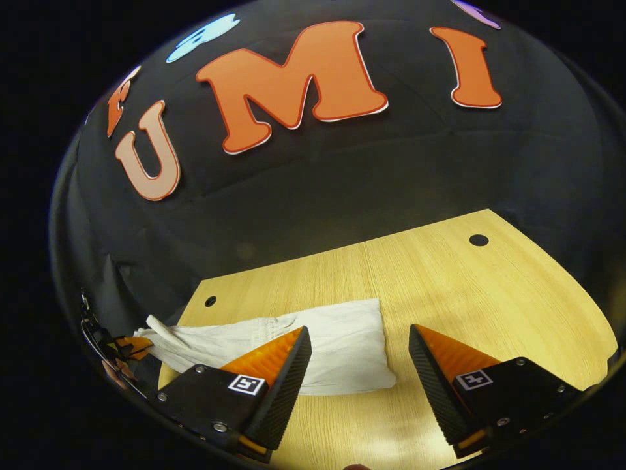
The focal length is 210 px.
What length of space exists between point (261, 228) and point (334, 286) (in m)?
0.28

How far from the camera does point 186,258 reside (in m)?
0.70

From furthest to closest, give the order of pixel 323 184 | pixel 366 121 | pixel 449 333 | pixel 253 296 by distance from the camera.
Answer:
pixel 253 296 → pixel 323 184 → pixel 366 121 → pixel 449 333

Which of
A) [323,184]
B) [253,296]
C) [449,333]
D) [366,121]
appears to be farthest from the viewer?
[253,296]

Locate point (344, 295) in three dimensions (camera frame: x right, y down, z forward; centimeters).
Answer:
(7.3, 16.5, 48.0)

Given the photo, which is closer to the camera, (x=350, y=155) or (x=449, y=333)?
(x=449, y=333)

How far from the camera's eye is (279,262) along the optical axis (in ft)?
2.29

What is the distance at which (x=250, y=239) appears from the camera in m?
0.63

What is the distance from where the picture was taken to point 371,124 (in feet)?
1.24

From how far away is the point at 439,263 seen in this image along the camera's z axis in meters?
0.43

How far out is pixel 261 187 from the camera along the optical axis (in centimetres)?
50.2

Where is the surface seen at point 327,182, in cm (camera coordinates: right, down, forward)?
(3.2, -14.4, 49.0)

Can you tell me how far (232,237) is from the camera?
62.6 centimetres

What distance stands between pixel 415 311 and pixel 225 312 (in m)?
0.55

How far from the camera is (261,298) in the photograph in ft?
1.92

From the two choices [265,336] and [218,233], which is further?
[218,233]

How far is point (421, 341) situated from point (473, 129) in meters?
0.55

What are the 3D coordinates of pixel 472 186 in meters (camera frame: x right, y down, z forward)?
(0.445, -0.166, 0.453)

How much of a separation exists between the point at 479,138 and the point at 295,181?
0.49 metres

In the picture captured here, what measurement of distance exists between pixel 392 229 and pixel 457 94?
0.47m

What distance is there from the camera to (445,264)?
0.42 m

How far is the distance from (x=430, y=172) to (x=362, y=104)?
0.848ft
